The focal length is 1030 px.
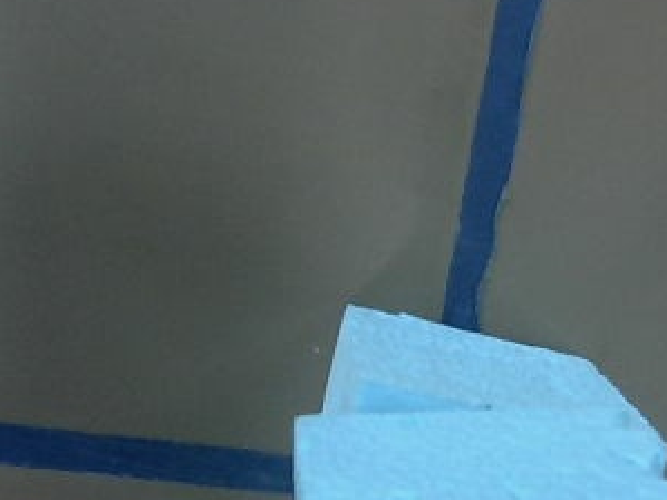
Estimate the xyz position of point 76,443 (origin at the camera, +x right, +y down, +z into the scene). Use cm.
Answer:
(-5.8, 4.4, 23.9)

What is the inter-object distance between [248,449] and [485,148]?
88 millimetres

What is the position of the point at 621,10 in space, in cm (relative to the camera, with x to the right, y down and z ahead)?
(6.4, -5.3, 22.6)

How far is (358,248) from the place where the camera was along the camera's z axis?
0.234 meters

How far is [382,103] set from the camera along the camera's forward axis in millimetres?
228

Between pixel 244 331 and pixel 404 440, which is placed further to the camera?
pixel 244 331

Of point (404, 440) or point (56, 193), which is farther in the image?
point (56, 193)

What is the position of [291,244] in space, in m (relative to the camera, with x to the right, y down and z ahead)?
(-0.009, -0.001, 0.233)

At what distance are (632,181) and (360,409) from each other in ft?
0.290

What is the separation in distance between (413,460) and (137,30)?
0.378 ft

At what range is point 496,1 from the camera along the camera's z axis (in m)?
0.224

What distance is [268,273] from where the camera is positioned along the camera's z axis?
0.234m

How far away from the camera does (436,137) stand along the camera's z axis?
0.230 metres

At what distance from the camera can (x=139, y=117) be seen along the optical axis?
22.7 centimetres

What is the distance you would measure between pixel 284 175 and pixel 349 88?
2.4cm

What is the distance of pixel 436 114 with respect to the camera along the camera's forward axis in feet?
0.750

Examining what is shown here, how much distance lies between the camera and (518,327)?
0.782 feet

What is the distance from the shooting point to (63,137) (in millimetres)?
227

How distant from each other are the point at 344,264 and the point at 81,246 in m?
0.058

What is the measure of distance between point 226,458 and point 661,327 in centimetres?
10.6

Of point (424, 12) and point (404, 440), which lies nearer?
point (404, 440)
